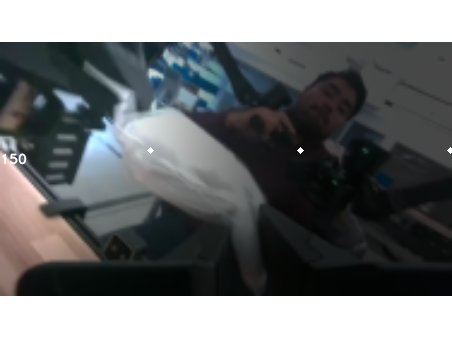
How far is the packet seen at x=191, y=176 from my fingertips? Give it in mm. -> 35 millimetres
